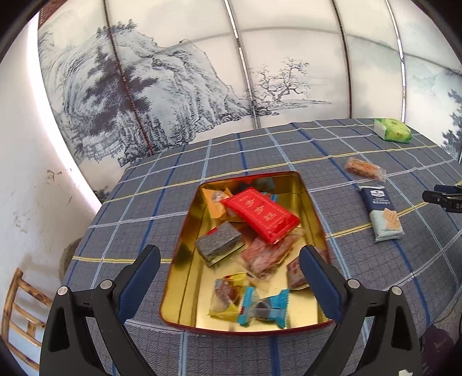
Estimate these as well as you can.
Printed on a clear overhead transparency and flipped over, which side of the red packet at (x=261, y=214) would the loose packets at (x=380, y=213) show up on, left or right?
left
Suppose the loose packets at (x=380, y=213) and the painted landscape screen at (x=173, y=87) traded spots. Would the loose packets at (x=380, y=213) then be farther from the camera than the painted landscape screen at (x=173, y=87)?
yes
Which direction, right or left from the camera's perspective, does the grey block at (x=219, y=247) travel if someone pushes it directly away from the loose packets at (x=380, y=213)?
left
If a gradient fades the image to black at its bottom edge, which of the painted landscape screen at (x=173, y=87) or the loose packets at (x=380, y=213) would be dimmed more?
the loose packets
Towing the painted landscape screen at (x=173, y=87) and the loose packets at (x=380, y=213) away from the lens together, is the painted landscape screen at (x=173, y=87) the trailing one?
no
